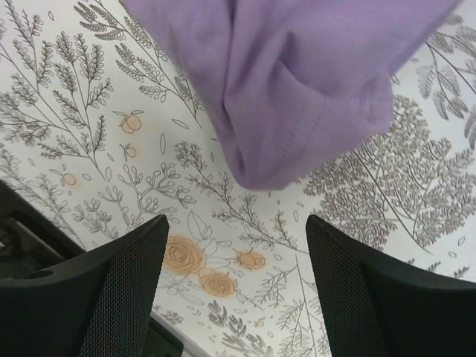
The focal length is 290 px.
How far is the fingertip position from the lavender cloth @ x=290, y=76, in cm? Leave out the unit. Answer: 7.9
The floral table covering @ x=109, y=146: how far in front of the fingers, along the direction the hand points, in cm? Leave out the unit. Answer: 5.7
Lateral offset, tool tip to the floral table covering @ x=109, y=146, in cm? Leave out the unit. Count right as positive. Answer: -8.3
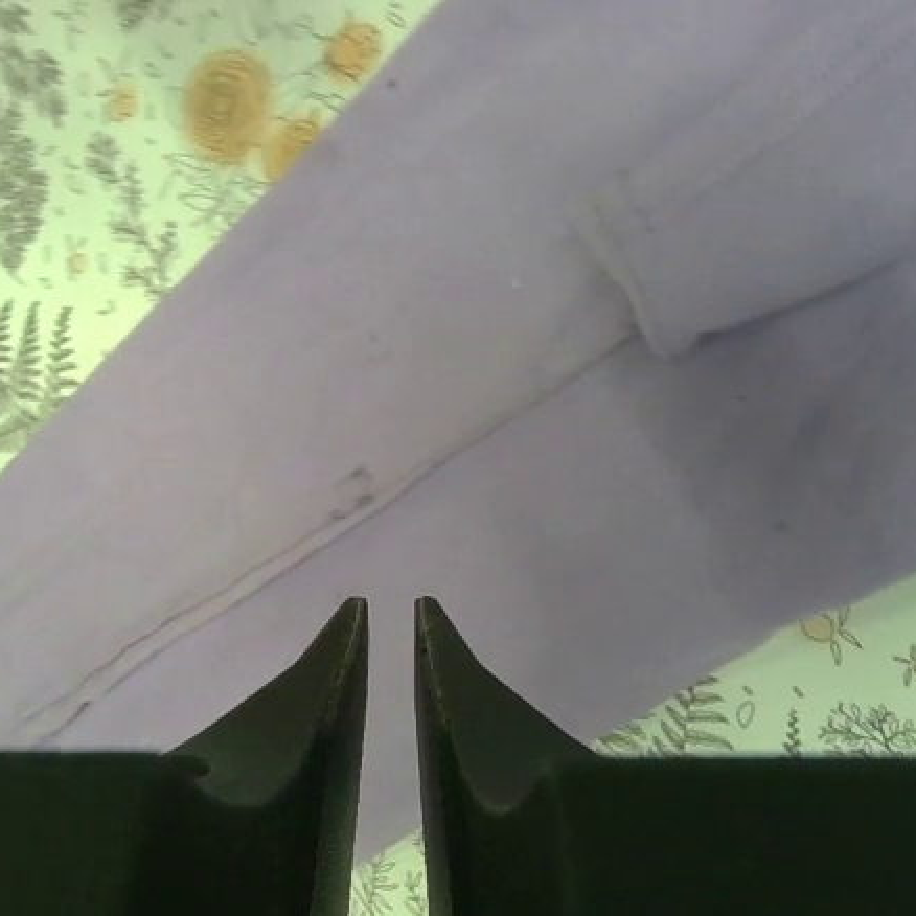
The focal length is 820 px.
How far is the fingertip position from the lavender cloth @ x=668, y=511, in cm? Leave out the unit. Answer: 12.5
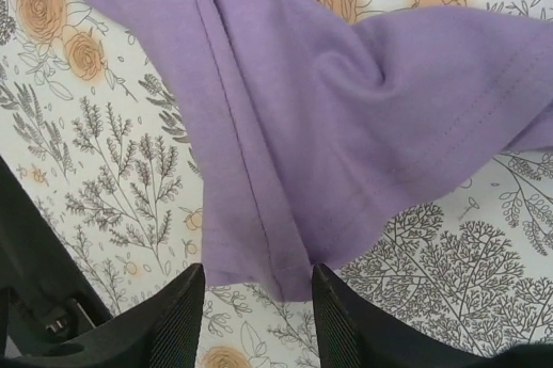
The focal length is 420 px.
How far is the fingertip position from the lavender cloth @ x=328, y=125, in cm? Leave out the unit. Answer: 6.9
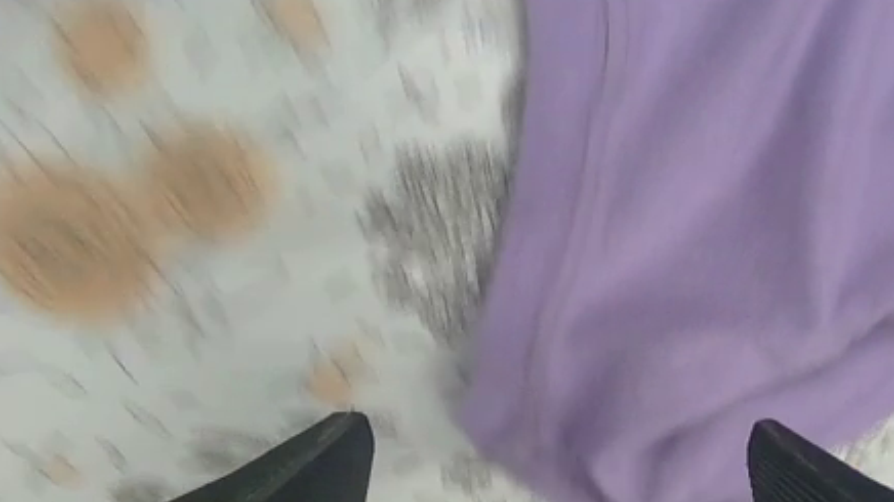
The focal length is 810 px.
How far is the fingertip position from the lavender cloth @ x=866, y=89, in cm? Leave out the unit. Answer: 13.6
